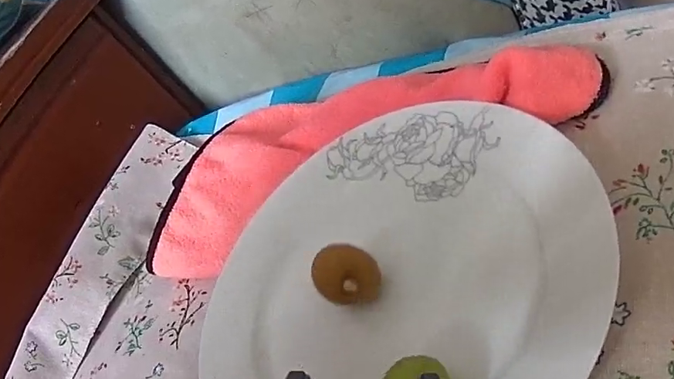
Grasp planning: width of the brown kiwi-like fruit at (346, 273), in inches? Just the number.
1.2
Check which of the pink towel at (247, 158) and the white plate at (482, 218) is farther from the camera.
pink towel
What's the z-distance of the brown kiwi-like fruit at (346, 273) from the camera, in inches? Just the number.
10.1
